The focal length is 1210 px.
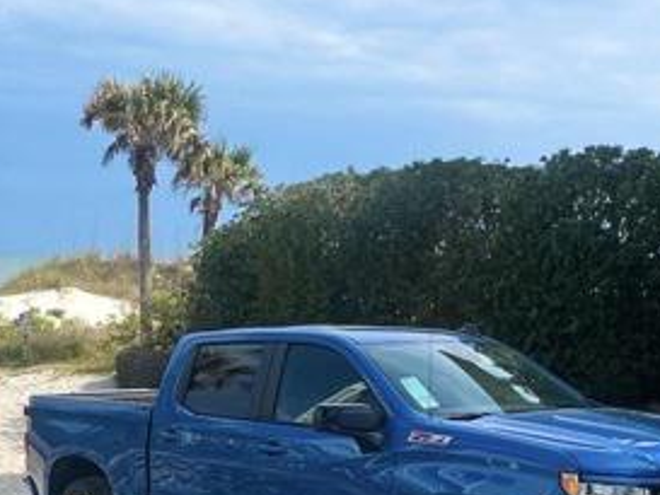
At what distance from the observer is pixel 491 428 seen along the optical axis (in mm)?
5811

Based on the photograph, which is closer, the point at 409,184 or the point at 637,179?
the point at 637,179

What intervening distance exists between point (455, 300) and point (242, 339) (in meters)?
5.03

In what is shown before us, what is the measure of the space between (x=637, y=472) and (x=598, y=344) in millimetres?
4952

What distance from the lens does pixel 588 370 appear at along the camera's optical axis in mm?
10238

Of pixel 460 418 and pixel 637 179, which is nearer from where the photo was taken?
pixel 460 418

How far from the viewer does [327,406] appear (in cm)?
612

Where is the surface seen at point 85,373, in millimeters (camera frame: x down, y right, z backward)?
(2397, -4661, -22753)

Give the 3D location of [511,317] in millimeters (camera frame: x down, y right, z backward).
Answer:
(633, 1621, -10899)

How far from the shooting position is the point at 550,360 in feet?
34.5

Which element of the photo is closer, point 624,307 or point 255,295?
point 624,307

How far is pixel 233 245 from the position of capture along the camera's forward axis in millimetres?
17170

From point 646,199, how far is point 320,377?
442cm

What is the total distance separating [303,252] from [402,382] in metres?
8.73

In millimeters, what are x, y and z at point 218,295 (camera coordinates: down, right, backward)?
(701, -1611, -17398)

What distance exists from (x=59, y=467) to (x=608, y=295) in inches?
186

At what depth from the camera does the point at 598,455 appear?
5.35 metres

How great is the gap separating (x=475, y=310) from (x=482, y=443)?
584 cm

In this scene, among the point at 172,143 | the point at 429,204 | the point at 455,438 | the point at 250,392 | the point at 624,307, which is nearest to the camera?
the point at 455,438

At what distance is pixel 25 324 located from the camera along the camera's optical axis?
2711 cm

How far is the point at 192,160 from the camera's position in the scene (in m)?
29.2

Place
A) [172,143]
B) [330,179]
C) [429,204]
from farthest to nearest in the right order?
[172,143] → [330,179] → [429,204]

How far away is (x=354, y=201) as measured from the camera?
14213 mm
